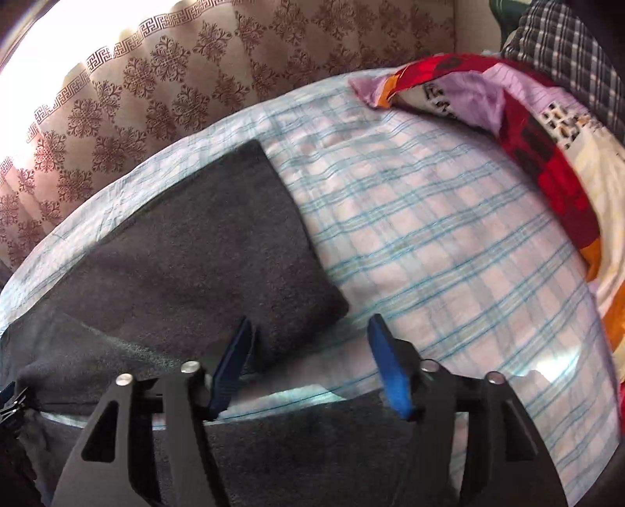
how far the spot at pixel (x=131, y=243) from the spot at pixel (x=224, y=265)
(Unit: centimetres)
15.0 cm

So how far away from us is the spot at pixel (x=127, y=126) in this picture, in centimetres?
40.9 cm

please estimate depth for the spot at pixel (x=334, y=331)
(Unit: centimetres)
12.8 cm

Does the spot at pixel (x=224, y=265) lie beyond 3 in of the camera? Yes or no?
Yes

